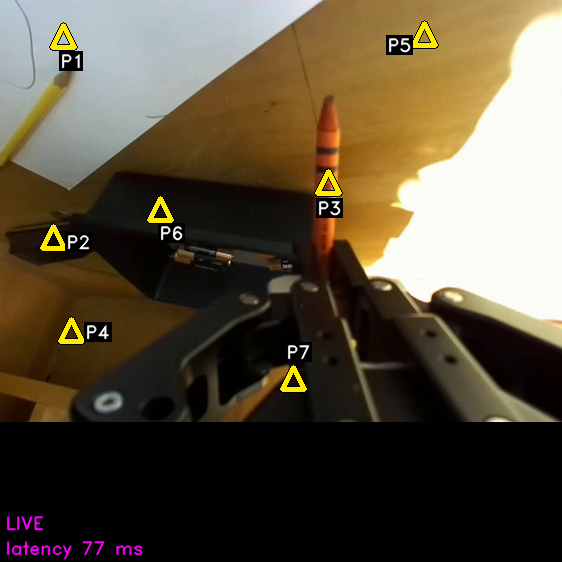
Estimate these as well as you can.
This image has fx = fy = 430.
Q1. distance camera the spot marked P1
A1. approx. 7.7 inches

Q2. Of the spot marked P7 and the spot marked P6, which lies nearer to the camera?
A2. the spot marked P7

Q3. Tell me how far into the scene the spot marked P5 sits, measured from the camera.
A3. approx. 6.6 inches

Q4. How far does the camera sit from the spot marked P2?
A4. approx. 16.3 inches

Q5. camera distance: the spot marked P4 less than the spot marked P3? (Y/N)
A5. N

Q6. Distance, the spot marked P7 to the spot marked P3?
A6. approx. 2.9 inches

